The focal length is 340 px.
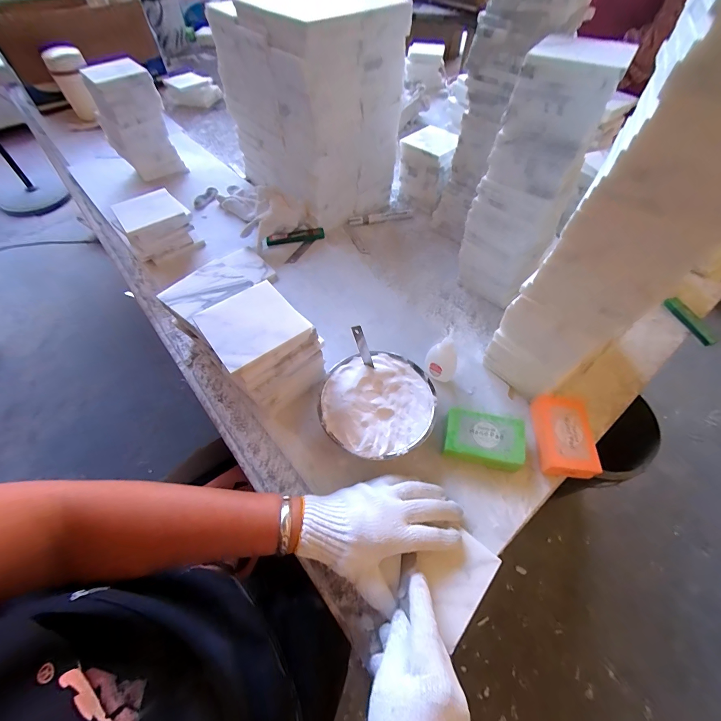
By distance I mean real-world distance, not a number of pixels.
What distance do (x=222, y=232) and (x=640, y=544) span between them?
5.079ft

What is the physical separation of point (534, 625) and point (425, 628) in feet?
3.264

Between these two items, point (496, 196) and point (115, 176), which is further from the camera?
point (115, 176)

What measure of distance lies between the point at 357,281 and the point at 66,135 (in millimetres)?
1032

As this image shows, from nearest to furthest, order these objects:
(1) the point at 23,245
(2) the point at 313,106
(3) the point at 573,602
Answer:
1. (2) the point at 313,106
2. (3) the point at 573,602
3. (1) the point at 23,245

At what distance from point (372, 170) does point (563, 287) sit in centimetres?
51.3

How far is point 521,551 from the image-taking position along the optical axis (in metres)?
1.117

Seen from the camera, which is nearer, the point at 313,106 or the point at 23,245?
the point at 313,106

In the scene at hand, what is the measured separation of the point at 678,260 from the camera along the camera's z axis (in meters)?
0.278

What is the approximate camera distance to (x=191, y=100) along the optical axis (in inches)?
42.40

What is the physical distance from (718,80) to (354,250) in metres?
0.543

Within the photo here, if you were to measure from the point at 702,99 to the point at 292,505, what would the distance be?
44.2cm

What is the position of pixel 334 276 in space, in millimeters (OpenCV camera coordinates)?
(-48, -156, 642)

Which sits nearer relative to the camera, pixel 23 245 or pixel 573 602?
pixel 573 602

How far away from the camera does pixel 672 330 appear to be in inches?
23.10

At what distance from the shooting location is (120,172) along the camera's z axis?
2.796ft

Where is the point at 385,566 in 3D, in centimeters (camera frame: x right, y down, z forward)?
(2.6, 21.2, 35.5)

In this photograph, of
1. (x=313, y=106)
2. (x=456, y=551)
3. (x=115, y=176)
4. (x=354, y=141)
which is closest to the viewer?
(x=456, y=551)

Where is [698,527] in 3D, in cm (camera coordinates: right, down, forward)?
(113.0, 55.8, 115.2)

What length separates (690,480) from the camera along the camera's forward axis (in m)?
1.245

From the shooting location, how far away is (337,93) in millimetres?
552

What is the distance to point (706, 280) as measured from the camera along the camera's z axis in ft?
2.138

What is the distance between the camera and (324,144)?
57.4 cm
